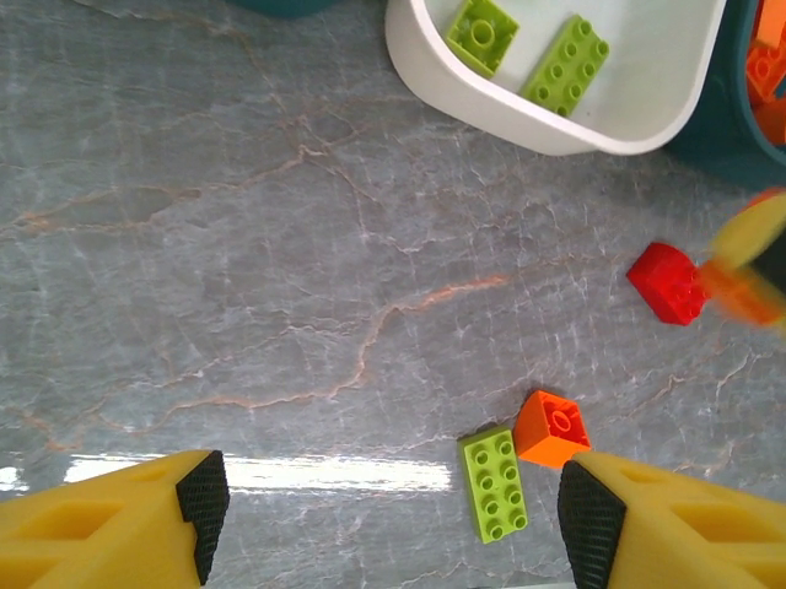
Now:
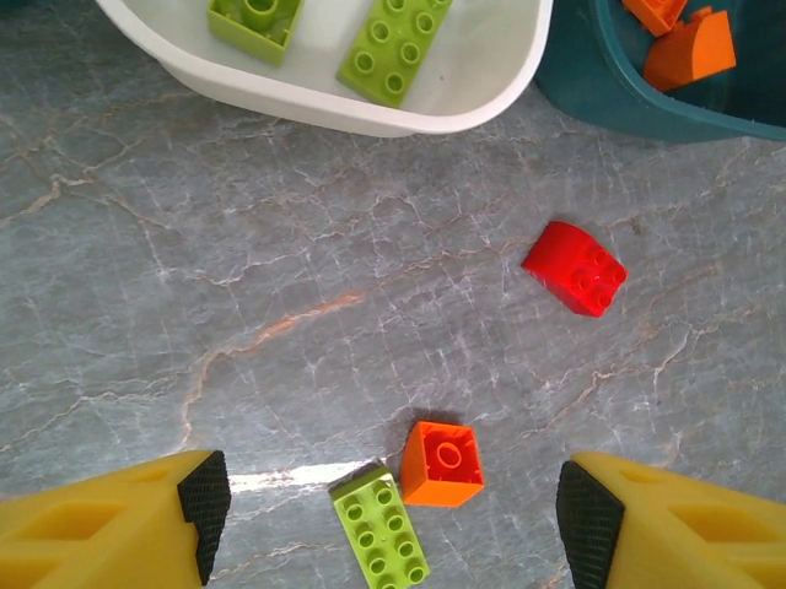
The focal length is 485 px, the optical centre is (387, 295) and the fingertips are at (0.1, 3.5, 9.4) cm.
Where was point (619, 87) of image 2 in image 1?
[737, 139]
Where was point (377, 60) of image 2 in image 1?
[552, 93]
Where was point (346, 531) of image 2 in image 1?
[470, 475]
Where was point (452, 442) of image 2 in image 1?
[562, 411]
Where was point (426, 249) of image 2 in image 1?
[557, 249]
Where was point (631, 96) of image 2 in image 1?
[751, 146]
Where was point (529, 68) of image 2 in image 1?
[684, 114]
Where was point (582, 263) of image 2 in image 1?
[681, 278]
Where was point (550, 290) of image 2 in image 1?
[646, 299]
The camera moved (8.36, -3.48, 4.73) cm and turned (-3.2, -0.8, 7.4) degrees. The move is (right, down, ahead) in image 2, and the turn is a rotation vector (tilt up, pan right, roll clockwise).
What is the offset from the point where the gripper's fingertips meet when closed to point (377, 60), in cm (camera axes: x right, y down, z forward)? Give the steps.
Same point in image 1: (552, 93)
Lens distortion: small
Corrected for the turn = (552, 93) rotated by (3.2, 0.8, -7.4) degrees = (534, 39)
Parallax in x = 534 - 377 = 157 px
Pixels from centre = 534 - 387 = 147 px
Depth = (focal length * move right - pixels from centre * move ahead) / parallax = (485 * 8.36 - 147 * 4.73) / 157 = (4054.6 - 695.31) / 157 = 3359.29 / 157 = 21.4 cm
Right of the camera = (x - centre x) * depth / focal length = (377 - 387) * 21.4 / 485 = -0.4 cm
Down from the camera = (y - centre y) * depth / focal length = (60 - 295) * 21.4 / 485 = -10.4 cm
Offset = (right, down, depth) - fingertips = (-0.4, -10.4, 21.4) - (0.1, 3.5, 9.4) = (-0.5, -13.9, 12.0) cm
Between the fingers? no
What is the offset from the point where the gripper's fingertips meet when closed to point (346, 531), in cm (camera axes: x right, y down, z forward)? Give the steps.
Same point in image 1: (470, 475)
Lens distortion: small
Corrected for the turn = (470, 475) rotated by (3.2, 0.8, -7.4) degrees = (496, 433)
Parallax in x = 496 - 346 = 150 px
Pixels from centre = 496 - 387 = 109 px
Depth = (focal length * move right - pixels from centre * move ahead) / parallax = (485 * 8.36 - 109 * 4.73) / 150 = (4054.6 - 515.57) / 150 = 3539.03 / 150 = 23.6 cm
Right of the camera ≈ -2.0 cm
Down from the camera ≈ 11.6 cm
Offset = (right, down, depth) - fingertips = (-2.0, 11.6, 23.6) - (0.1, 3.5, 9.4) = (-2.1, 8.1, 14.2) cm
Between the fingers? no
